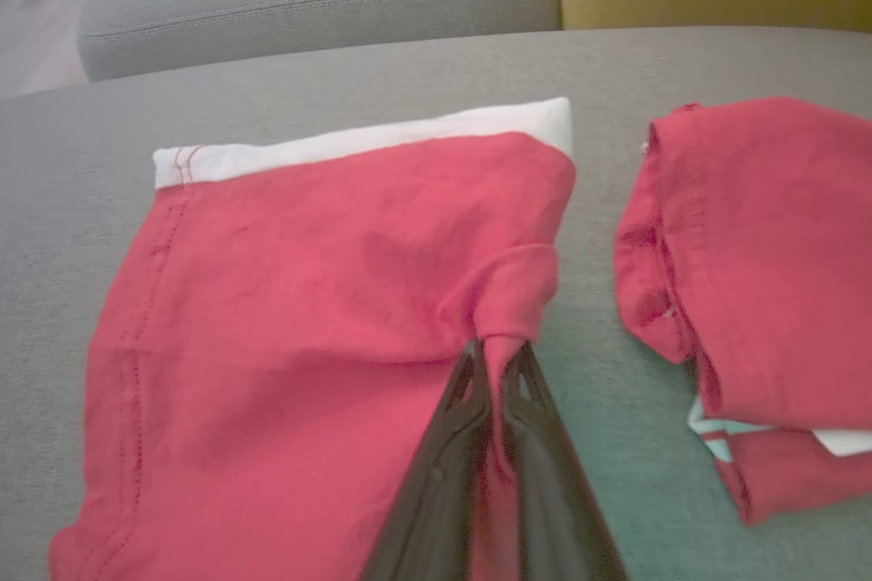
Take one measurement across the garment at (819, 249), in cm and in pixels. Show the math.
True size ≈ 14.6 cm
Edges: (819, 107), (819, 505)
Apparent size = 505 - 107 = 398 px
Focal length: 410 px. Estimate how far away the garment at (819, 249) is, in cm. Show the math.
Depth = focal length × true size / apparent size = 410 × 14.6 / 398 = 15.0 cm
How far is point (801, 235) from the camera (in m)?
0.15
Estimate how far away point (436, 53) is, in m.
0.29
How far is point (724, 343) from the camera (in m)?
0.14
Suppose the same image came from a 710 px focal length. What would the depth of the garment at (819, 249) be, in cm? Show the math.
Depth = focal length × true size / apparent size = 710 × 14.6 / 398 = 26.0 cm
